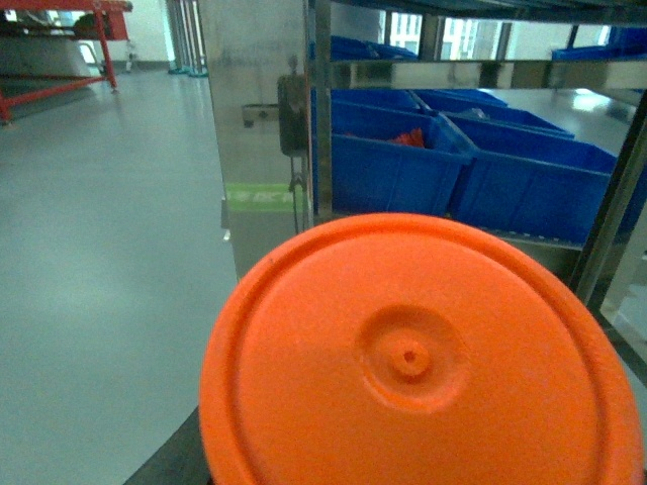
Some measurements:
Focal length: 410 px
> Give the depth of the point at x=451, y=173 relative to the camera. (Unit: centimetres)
84.3 cm
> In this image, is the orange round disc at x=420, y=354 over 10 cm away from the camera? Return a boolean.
false
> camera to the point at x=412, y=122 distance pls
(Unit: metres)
1.099 m
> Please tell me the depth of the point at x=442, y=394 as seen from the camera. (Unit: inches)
2.7 in
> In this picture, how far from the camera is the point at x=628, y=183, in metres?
0.740 m
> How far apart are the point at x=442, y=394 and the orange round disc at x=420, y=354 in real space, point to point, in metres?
0.008 m
